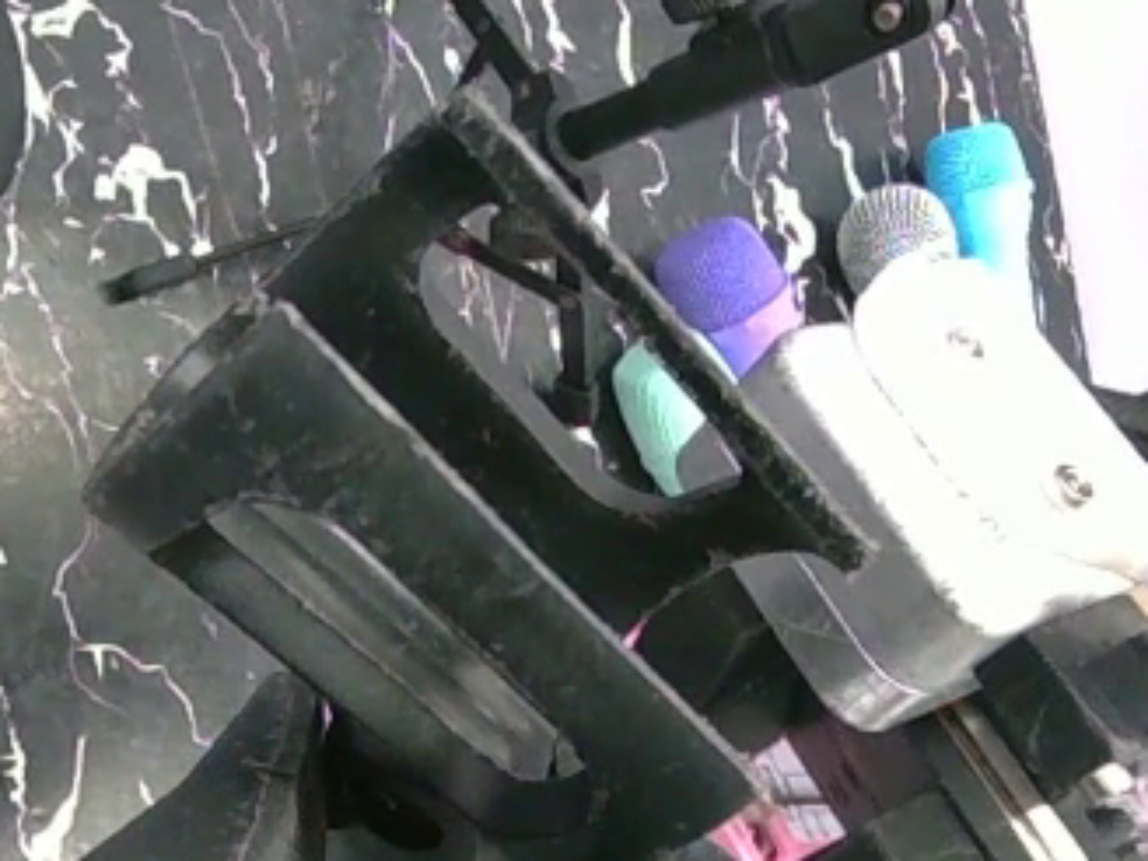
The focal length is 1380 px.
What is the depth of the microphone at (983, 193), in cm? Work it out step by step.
Real size ≈ 7.1 cm
Edges: (962, 130), (1010, 273)
Size in the image = √((1010 − 962)² + (273 − 130)²) = 151 px
Depth = focal length × real size / size in the image = 1380 × 7.1 / 151 = 64.9 cm
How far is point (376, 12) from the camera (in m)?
0.46
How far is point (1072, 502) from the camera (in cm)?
14.5
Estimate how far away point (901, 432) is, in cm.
14.7
